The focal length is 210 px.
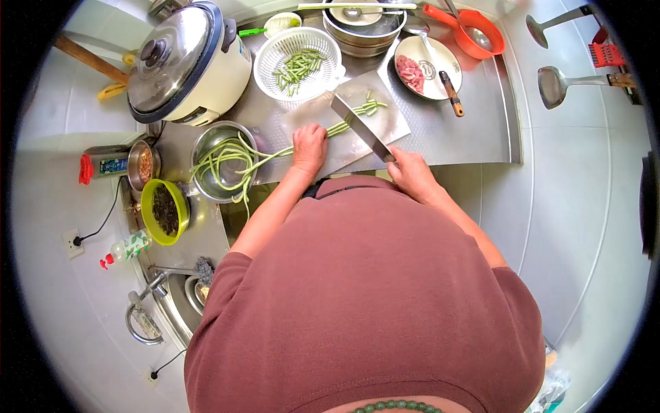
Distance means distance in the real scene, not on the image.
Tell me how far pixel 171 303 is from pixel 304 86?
1.056 metres

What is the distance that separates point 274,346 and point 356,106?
51.6cm

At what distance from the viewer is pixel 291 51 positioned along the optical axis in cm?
46.1

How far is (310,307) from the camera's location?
0.169 metres

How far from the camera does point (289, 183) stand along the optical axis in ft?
1.381

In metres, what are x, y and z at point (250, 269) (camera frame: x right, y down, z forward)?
(-0.098, 0.074, 0.223)

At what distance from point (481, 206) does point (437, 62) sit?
61.8 centimetres

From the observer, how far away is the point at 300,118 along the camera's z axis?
50.2 centimetres

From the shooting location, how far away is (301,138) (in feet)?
1.441

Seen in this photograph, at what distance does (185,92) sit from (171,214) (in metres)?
0.430

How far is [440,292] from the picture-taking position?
16.3cm

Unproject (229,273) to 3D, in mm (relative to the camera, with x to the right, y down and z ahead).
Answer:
(-152, 97, 266)

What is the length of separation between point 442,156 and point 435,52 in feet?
0.974

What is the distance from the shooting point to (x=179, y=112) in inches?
13.44

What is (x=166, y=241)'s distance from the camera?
51.8 cm

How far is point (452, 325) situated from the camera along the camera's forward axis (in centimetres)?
13.9

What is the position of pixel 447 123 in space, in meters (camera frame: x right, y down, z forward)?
(0.321, -0.237, 0.514)
